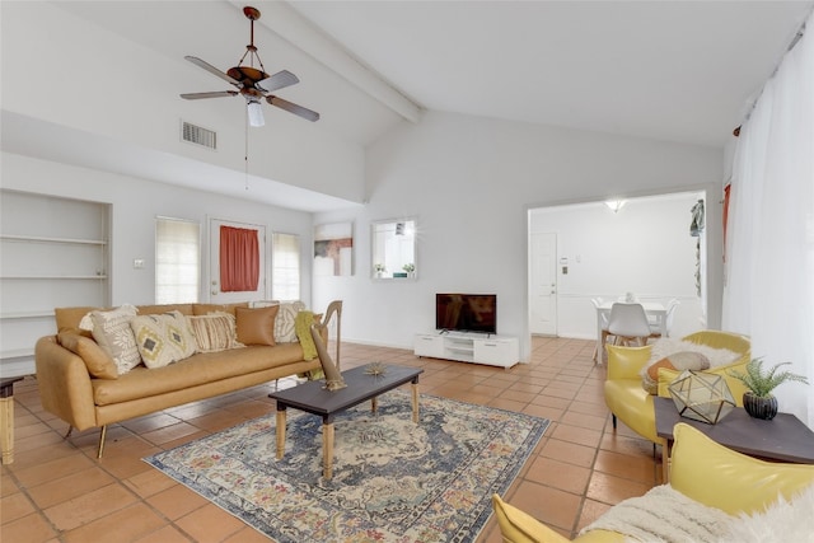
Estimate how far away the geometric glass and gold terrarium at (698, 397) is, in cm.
181.7
